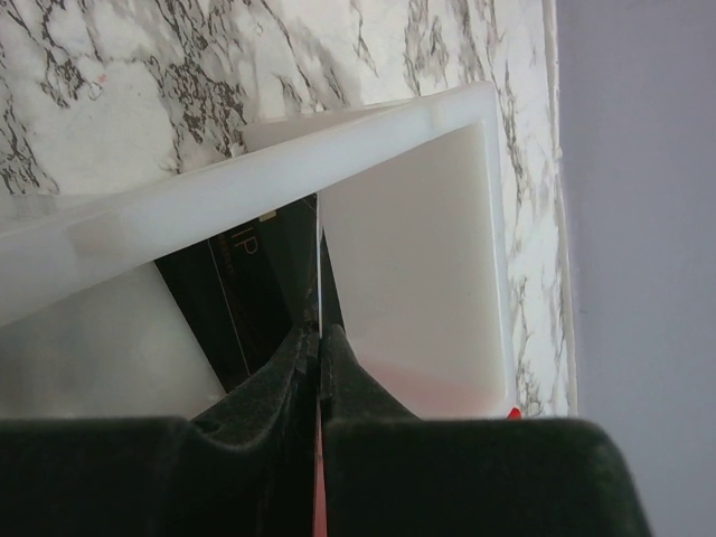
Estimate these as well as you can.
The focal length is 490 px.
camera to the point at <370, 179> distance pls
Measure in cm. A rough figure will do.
Its depth is about 18 cm.
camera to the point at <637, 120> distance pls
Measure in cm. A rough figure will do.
Its depth is about 40 cm.
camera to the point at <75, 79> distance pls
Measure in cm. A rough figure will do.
Its depth is about 13 cm.
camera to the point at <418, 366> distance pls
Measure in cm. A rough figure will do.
Its depth is about 20 cm.
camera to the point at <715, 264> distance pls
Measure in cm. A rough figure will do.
Its depth is about 41 cm.
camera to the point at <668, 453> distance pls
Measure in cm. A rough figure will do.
Its depth is about 53 cm.
